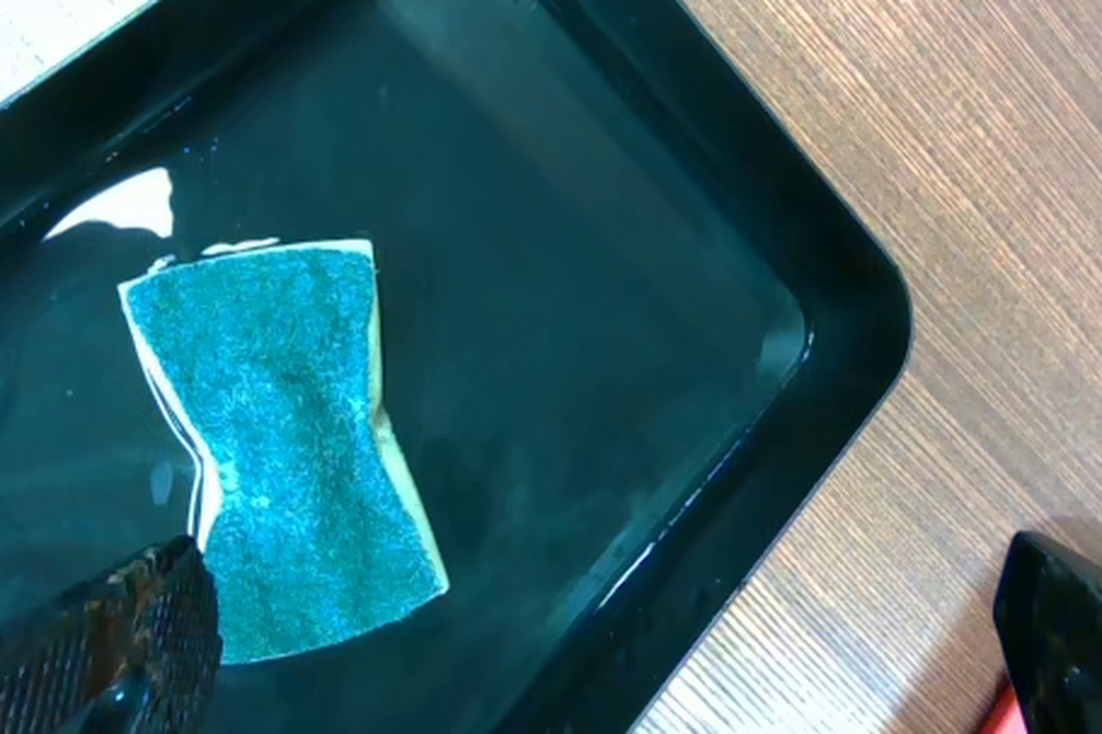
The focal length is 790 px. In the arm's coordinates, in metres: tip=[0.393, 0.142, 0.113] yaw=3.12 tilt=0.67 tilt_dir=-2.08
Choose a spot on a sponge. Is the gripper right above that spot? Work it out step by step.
Sponge: pixel (253, 323)
Spot straight below the gripper: (441, 479)
Offset right in the picture ≈ -0.046 m
Offset up in the picture ≈ 0.037 m
Picture right, in the arm's axes = (cos(yaw), sin(yaw)) = (cos(3.12), sin(3.12)) = (-1.000, 0.022)
Picture up, in the arm's axes = (-sin(yaw), cos(yaw)) = (-0.022, -1.000)
Move = offset right × picture right + offset up × picture up = -0.046 × (-1.000, 0.022) + 0.037 × (-0.022, -1.000) = (0.045, -0.038) m
New position = tip + move = (0.393, 0.142) + (0.045, -0.038) = (0.438, 0.104) m
Length of the move = √(0.045² + (-0.038)²) = 0.059 m
Lined up (within 0.02 m)? 0.059 ≥ 0.02, so no
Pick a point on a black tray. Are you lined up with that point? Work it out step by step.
Black tray: pixel (429, 78)
Spot straight below the gripper: (441, 479)
Offset right in the picture ≈ -0.007 m
Offset up in the picture ≈ 0.109 m
Picture right, in the arm's axes = (cos(yaw), sin(yaw)) = (cos(3.12), sin(3.12)) = (-1.000, 0.022)
Picture up, in the arm's axes = (-sin(yaw), cos(yaw)) = (-0.022, -1.000)
Move = offset right × picture right + offset up × picture up = -0.007 × (-1.000, 0.022) + 0.109 × (-0.022, -1.000) = (0.005, -0.109) m
New position = tip + move = (0.393, 0.142) + (0.005, -0.109) = (0.398, 0.033) m
Length of the move = √(0.005² + (-0.109)²) = 0.109 m
Lined up (within 0.02 m)? 0.109 ≥ 0.02, so no
